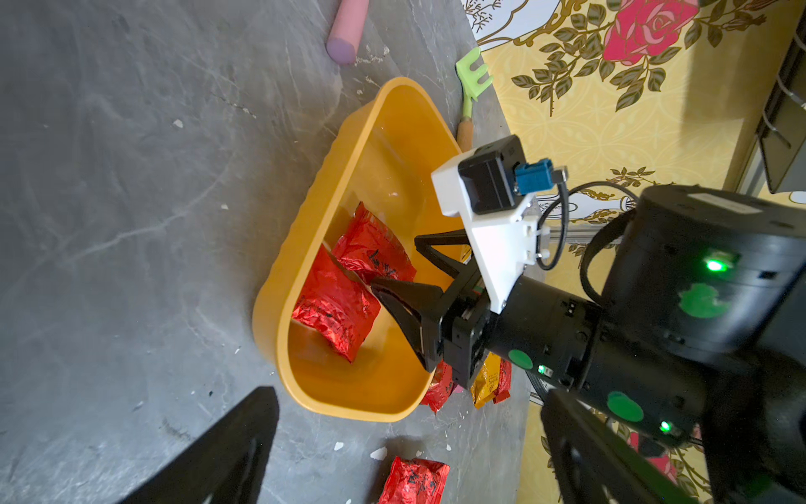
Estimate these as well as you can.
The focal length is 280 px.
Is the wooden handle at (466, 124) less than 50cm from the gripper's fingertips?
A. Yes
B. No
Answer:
A
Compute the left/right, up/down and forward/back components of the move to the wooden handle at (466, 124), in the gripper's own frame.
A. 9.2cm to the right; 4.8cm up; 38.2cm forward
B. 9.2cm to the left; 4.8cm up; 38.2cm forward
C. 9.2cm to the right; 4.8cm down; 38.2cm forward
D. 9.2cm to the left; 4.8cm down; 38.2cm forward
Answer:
A
